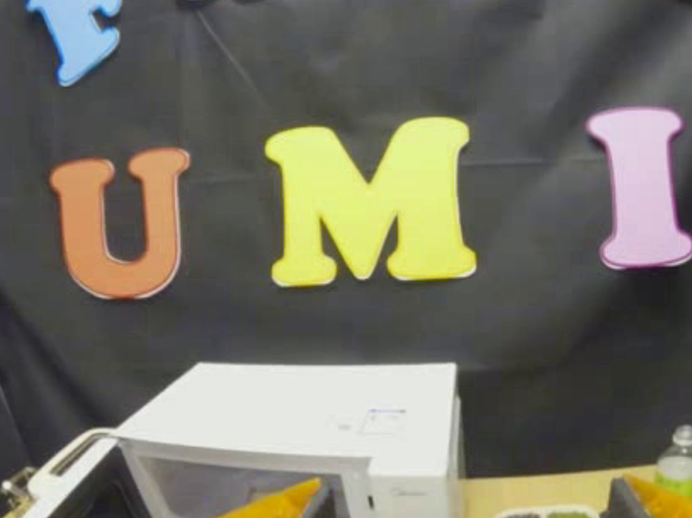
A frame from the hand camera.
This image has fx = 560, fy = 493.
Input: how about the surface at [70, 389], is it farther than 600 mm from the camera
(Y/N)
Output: Y
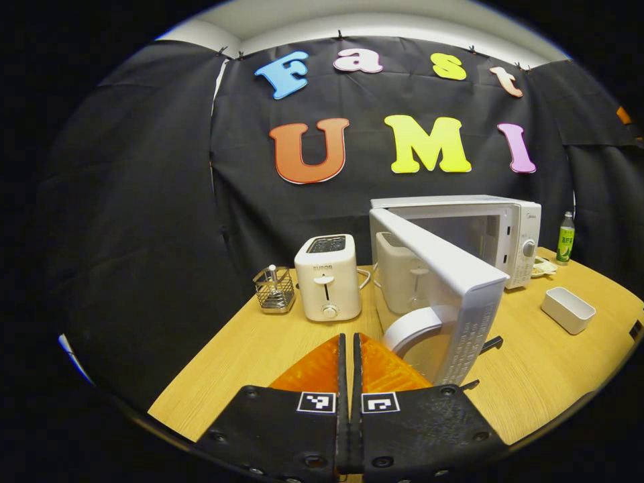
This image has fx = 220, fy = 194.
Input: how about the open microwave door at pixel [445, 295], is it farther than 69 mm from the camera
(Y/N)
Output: Y
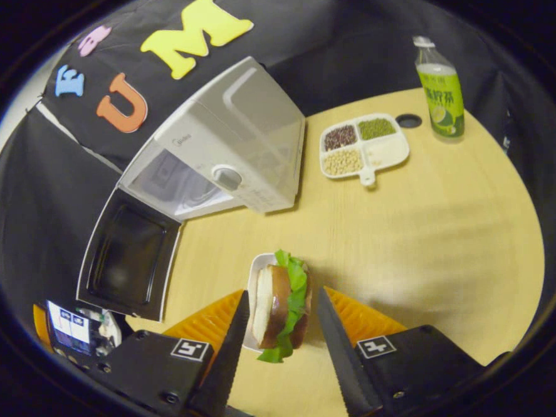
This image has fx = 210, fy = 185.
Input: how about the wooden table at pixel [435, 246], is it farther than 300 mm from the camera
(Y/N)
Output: N
